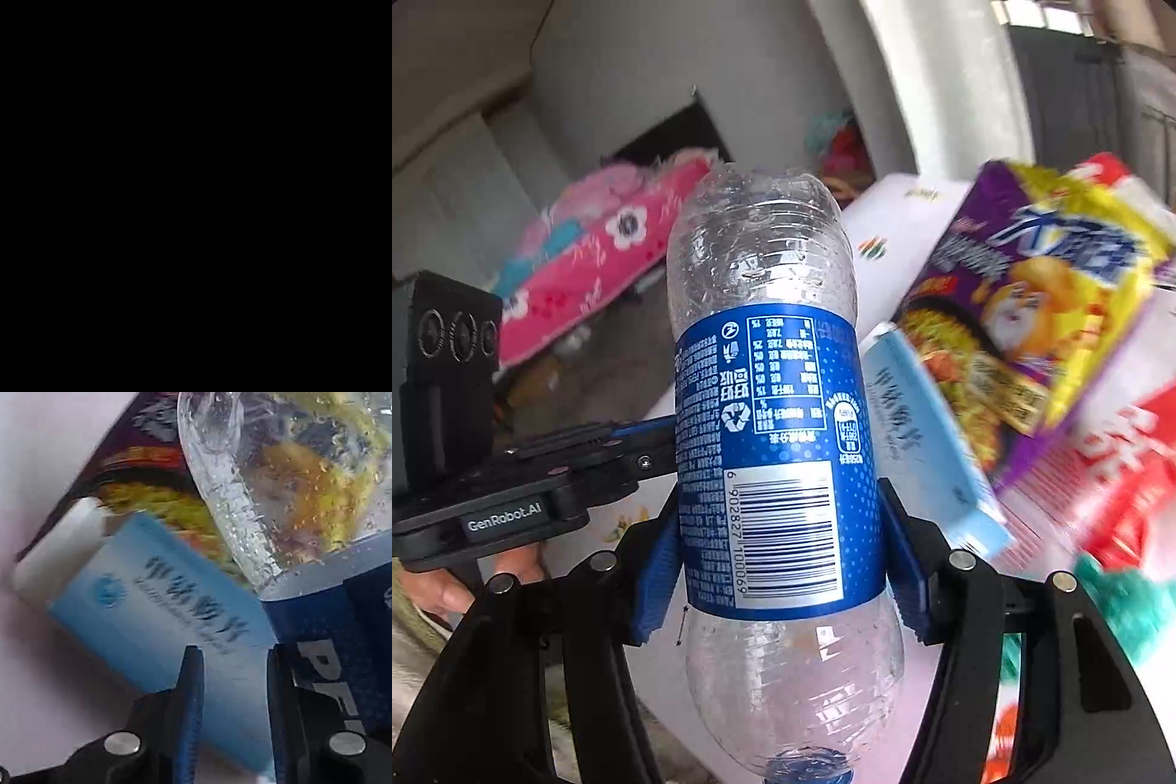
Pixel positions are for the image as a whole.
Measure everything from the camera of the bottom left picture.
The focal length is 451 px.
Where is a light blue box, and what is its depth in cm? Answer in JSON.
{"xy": [164, 624], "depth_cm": 20.6}
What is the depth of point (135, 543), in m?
0.210
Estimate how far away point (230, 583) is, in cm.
21.5
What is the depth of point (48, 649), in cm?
21.4
